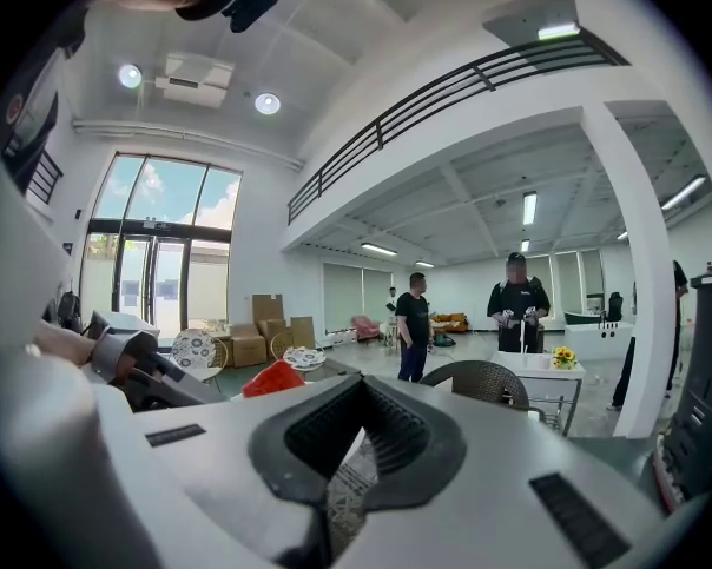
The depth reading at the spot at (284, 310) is 4.10 metres.
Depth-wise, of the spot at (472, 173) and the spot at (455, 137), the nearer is the spot at (455, 137).
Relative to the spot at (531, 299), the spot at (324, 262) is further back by 3.71 metres.
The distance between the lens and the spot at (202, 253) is 3.19 metres.
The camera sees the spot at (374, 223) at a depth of 3.40 metres.
